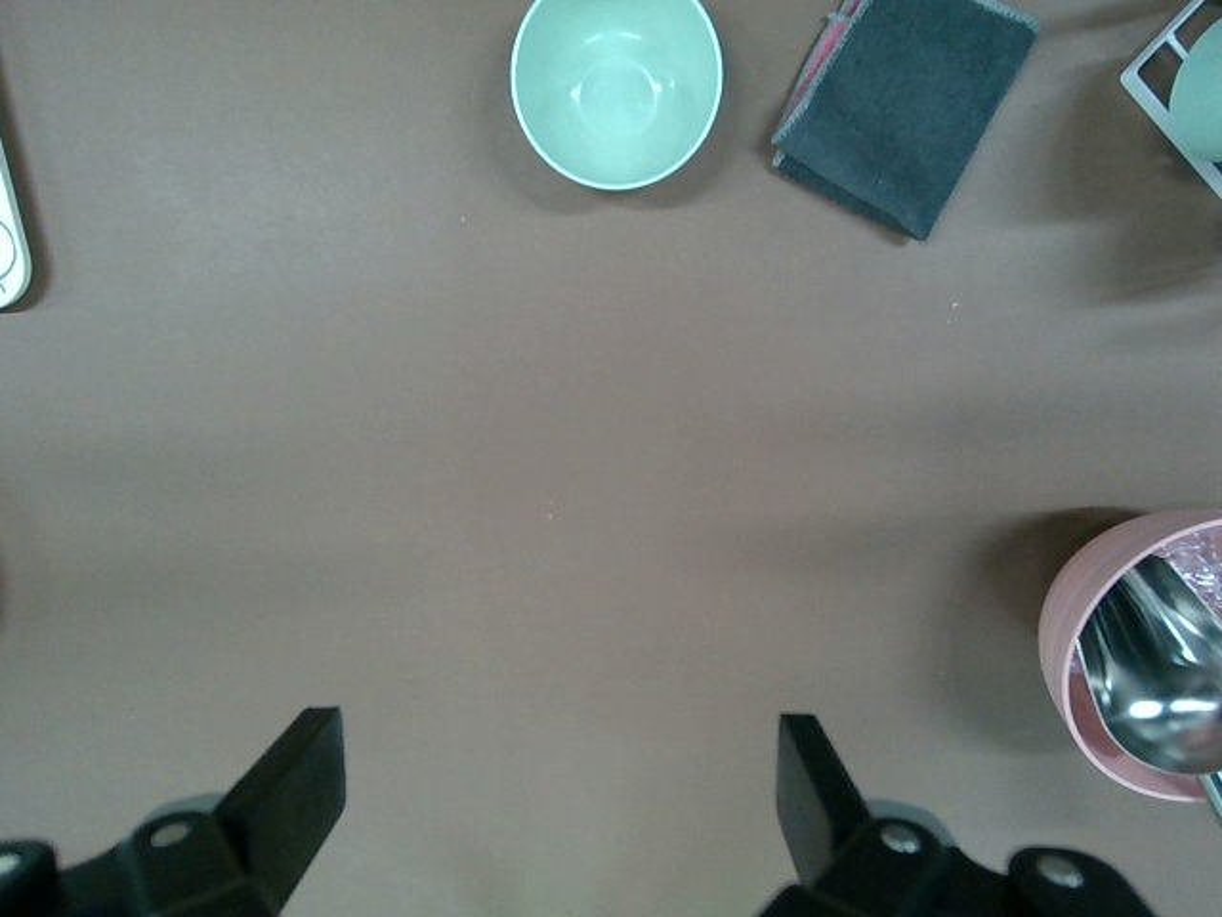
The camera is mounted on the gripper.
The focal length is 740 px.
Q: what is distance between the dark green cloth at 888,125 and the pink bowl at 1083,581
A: approx. 312 millimetres
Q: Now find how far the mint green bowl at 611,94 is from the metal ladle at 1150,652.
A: approx. 505 millimetres
